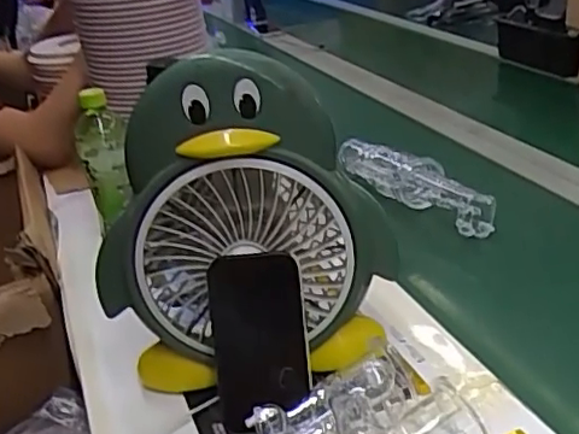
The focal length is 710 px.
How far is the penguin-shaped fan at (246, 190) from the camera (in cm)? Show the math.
Edges: (212, 51), (212, 385)
True size ≈ 29.0 cm
Size in pixels = 385 − 51 = 334 px
Distance from the camera = focal length × true size / size in pixels = 710 × 29.0 / 334 = 61.6 cm
